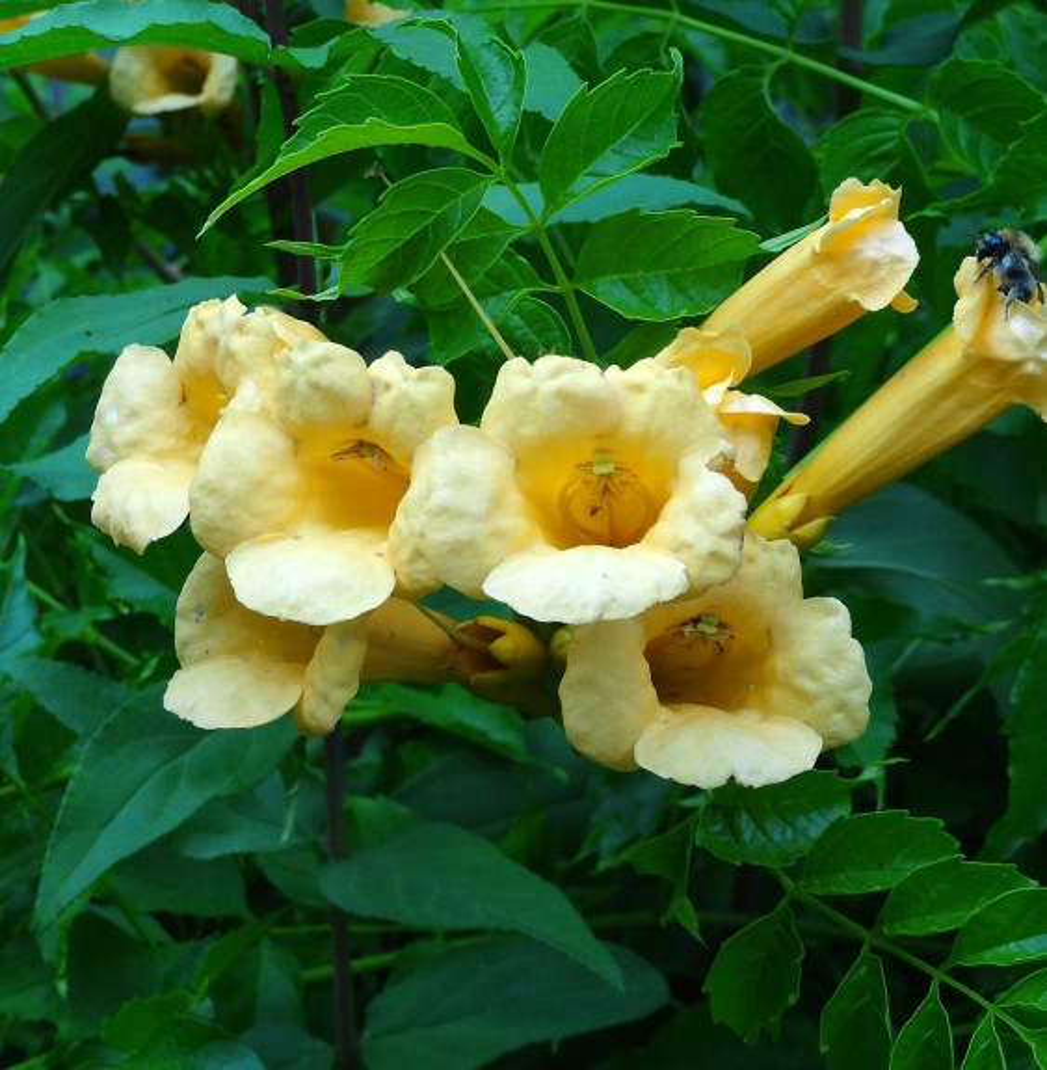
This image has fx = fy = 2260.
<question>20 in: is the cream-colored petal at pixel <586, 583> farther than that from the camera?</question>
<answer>no</answer>
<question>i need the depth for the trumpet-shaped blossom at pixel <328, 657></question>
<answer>approximately 13.2 in</answer>
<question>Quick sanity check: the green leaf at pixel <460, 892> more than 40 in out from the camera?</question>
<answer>no</answer>
